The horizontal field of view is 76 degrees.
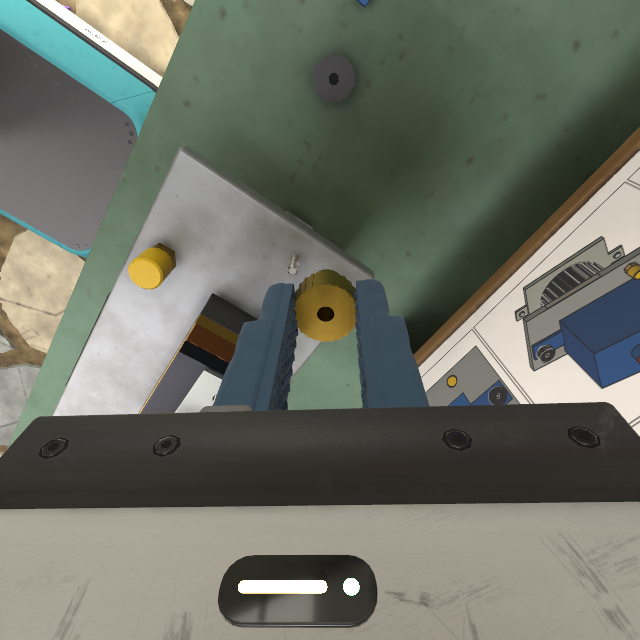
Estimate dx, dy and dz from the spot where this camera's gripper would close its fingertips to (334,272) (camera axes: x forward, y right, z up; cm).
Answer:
(1.1, 0.4, 1.4)

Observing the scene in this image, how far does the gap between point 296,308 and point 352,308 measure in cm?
2.1

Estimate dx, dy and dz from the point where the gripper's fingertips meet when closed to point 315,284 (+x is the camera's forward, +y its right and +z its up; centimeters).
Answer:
(-1.1, -0.4, 0.7)

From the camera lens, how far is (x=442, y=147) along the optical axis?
0.29 meters

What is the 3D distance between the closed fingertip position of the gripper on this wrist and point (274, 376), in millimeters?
61

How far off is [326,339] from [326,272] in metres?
0.03

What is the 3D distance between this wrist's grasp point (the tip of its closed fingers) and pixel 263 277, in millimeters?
84

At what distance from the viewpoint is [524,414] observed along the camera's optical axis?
0.240 ft

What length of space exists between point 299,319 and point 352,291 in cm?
2.3

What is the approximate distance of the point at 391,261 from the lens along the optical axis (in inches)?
13.26

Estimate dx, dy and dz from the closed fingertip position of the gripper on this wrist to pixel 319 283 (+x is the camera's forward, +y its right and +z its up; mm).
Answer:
(-12, -3, 7)

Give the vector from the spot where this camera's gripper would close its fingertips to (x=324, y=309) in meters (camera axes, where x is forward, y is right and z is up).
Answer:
(0.003, -0.001, -0.002)

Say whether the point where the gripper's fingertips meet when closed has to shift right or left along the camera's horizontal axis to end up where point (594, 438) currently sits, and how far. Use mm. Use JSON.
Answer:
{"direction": "right", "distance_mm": 43}

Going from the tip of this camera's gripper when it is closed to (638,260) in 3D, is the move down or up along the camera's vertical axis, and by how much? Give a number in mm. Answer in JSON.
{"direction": "up", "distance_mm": 20}

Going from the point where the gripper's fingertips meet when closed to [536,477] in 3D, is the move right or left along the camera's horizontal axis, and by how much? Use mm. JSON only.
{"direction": "right", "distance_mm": 30}

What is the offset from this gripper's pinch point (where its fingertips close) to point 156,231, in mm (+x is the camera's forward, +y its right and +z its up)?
(62, -93, 42)

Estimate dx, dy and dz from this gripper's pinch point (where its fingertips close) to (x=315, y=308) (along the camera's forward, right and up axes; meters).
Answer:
(-0.008, -0.004, -0.002)

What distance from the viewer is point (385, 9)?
0.25m

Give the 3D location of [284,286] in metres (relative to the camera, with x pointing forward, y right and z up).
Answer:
(0.156, -0.014, 0.013)

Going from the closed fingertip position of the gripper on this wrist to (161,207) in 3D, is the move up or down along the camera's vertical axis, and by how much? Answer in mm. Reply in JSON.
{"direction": "up", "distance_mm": 54}
